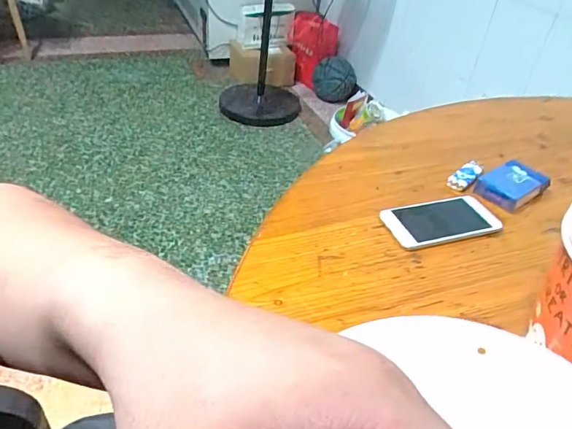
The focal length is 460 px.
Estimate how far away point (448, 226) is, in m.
0.525
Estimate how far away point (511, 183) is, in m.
0.573
